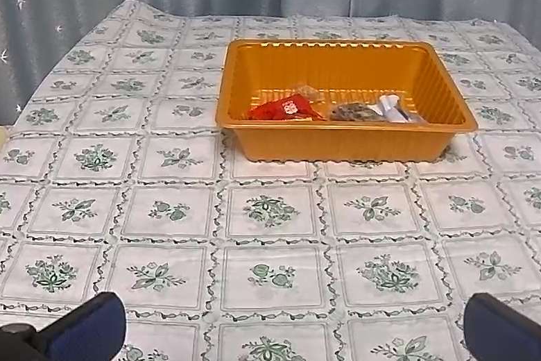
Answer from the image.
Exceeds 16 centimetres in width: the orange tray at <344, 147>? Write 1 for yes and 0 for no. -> 1
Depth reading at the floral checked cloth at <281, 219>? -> 50.2 centimetres
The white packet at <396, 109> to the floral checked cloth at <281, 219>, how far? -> 21.7 centimetres
